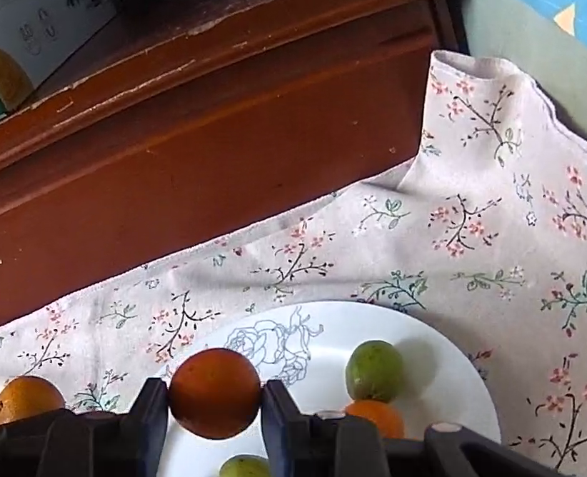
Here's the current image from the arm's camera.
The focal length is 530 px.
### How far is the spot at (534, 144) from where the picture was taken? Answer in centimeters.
approx. 28.3 cm

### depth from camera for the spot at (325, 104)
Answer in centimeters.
approx. 35.7 cm

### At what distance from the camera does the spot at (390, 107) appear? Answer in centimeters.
approx. 36.7 cm

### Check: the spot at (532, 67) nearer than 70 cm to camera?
yes

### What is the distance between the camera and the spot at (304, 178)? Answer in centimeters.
approx. 38.8 cm

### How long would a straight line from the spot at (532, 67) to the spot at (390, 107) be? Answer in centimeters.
approx. 11.4 cm

